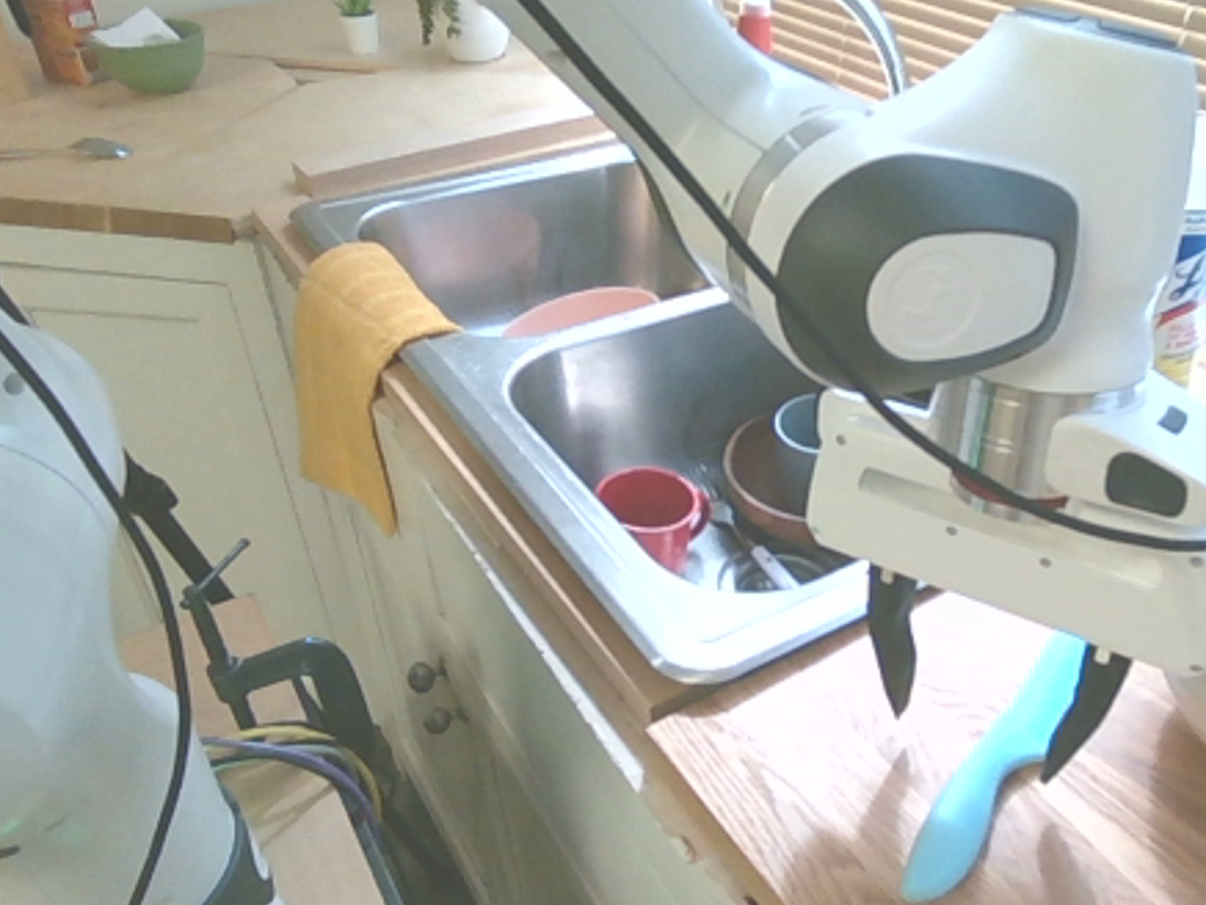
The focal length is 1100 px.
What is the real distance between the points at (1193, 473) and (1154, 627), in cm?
7.9
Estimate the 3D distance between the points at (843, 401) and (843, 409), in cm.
0.5
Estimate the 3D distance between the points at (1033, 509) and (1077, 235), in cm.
12.9
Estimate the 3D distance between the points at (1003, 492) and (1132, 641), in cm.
8.6
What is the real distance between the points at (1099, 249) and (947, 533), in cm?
15.9
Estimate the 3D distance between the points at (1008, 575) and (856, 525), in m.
0.08
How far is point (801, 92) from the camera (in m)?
0.42
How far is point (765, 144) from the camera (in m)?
0.40
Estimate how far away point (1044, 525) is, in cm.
47.7
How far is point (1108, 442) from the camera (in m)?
0.42
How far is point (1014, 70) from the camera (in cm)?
37.1
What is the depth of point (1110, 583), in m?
0.47
